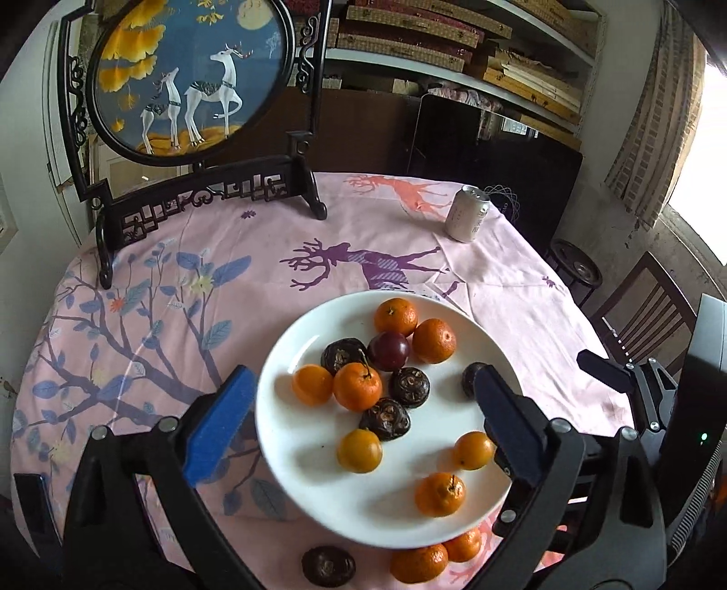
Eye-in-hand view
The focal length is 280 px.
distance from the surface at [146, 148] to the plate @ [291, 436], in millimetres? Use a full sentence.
The segment joining the surface at [146, 148] and the plate @ [291, 436] has a length of 400 mm.
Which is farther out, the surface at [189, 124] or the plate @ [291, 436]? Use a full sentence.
Checking the surface at [189, 124] against the plate @ [291, 436], the farther from the camera turns out to be the surface at [189, 124].
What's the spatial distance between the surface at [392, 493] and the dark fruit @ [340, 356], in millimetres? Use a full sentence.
Measured point to point, the surface at [392, 493] and the dark fruit @ [340, 356] are 134 mm apart.
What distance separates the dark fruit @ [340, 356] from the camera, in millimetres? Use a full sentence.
The distance between the lens and the dark fruit @ [340, 356] is 251 mm.
